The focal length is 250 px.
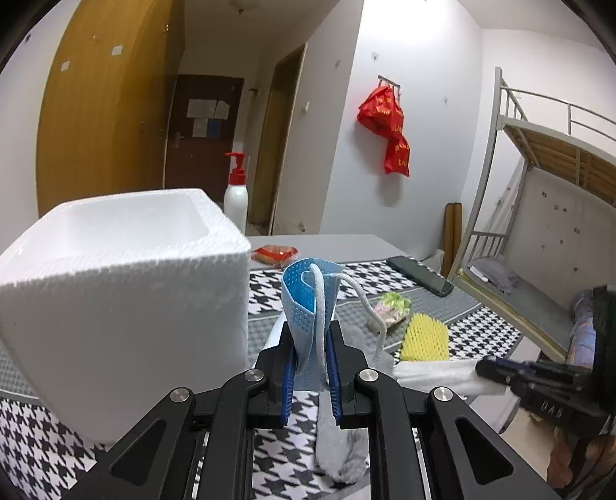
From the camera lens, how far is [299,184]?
180.9cm

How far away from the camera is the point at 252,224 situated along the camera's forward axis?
298.8 centimetres

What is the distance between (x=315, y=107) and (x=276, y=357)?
183.8 centimetres

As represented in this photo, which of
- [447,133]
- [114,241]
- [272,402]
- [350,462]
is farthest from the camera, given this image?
[447,133]

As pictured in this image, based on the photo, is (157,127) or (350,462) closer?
(350,462)

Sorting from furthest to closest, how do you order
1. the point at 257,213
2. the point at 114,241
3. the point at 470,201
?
the point at 257,213, the point at 470,201, the point at 114,241

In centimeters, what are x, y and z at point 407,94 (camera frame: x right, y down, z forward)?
(70.4, -112.7, 139.0)

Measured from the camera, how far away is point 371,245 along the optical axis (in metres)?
0.652

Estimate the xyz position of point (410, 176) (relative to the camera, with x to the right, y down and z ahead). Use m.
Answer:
(0.782, -0.574, 1.716)

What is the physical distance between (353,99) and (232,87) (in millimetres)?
2757

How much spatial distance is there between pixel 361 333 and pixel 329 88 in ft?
5.339

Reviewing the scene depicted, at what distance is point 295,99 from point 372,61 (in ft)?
2.750

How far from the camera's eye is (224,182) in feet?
11.954

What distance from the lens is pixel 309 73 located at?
162.6 cm

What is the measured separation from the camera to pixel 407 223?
190.8 cm

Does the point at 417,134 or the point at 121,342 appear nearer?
the point at 121,342

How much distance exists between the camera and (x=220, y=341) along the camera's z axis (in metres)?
0.126

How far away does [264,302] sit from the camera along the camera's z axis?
34.6 cm

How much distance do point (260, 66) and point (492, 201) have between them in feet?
11.550

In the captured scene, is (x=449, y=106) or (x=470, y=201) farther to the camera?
(x=470, y=201)

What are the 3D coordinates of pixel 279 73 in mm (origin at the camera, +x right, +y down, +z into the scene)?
(-334, -2038, 2265)

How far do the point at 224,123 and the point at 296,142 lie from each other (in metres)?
2.124

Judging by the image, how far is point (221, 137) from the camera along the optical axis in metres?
3.320
